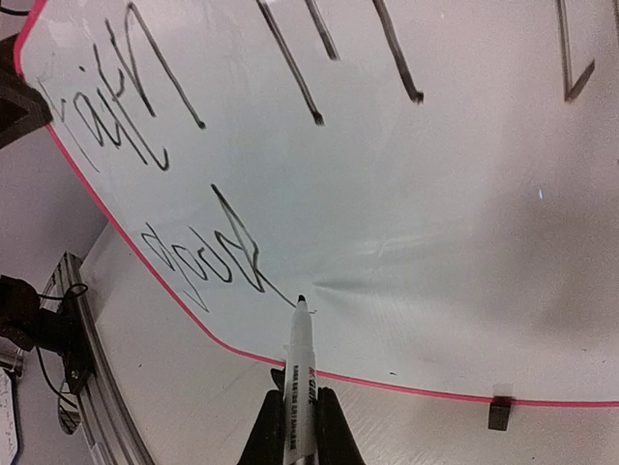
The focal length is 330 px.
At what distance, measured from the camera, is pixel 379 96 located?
7.8cm

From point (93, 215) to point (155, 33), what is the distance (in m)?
0.604

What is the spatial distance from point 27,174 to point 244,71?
0.591 m

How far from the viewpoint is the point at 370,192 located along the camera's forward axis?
10.0 centimetres

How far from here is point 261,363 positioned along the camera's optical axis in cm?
27.9

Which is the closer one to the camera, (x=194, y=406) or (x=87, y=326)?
(x=194, y=406)

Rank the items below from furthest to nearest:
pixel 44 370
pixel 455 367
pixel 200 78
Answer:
pixel 44 370
pixel 455 367
pixel 200 78

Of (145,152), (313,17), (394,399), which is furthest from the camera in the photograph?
(394,399)

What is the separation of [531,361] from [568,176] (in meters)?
0.105

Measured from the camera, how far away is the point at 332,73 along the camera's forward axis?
0.078m

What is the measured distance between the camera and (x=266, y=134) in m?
0.101

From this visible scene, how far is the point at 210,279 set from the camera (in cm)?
19.1

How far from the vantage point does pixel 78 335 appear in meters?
0.422

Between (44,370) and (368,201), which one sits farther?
(44,370)

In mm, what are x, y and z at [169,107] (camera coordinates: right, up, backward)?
(-49, 45, -108)

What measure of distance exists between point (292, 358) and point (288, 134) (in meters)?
0.074

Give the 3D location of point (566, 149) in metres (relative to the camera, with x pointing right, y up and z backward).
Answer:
(0.065, 0.021, -0.064)

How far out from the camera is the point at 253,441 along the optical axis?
7.1 cm

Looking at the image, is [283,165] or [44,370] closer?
[283,165]

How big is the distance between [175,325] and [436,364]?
0.294m

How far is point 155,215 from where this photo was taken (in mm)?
168

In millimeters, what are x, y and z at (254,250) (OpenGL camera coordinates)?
(-22, -8, -149)

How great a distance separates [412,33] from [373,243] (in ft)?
0.234
